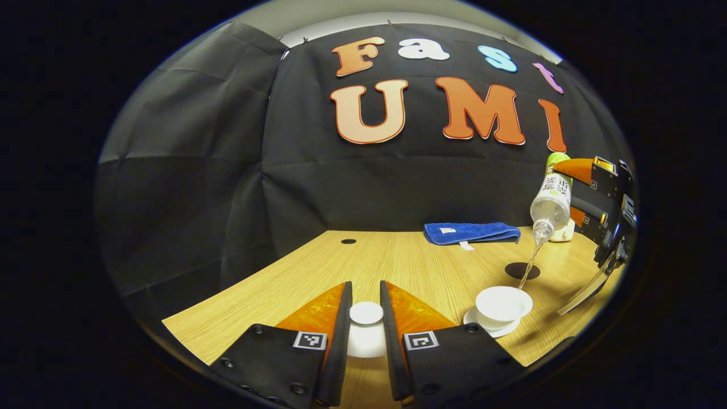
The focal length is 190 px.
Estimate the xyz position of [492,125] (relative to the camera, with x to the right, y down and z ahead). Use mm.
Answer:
(497, -366, 505)

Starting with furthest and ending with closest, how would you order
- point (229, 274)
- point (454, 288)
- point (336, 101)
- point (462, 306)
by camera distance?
point (336, 101) > point (229, 274) > point (454, 288) > point (462, 306)

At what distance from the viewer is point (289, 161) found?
68.8 centimetres

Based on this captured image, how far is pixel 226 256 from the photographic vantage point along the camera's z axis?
48.8 centimetres

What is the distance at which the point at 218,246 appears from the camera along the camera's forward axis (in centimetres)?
46.5

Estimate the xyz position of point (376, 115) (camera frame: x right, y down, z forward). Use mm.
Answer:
(47, -408, 620)

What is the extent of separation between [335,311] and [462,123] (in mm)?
736

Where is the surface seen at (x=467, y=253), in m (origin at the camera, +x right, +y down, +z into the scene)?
(0.312, 0.154, 0.473)

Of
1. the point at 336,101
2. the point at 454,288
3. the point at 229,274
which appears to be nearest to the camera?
the point at 454,288

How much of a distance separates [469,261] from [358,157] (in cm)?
55.6

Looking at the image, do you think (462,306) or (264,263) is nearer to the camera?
(462,306)

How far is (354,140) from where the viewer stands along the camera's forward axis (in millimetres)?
663

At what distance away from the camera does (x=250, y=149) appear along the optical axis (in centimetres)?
59.1

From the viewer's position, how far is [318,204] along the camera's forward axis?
2.459 feet

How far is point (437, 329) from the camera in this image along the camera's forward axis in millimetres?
71

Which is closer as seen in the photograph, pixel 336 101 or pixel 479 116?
pixel 479 116

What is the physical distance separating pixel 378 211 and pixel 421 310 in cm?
62.7

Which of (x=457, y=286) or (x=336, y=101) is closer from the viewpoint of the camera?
(x=457, y=286)

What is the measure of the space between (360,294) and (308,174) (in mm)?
572

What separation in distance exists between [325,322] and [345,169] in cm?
66.0

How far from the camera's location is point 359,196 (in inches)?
28.13

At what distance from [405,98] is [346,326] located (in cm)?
75.5

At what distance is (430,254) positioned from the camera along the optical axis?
502 mm
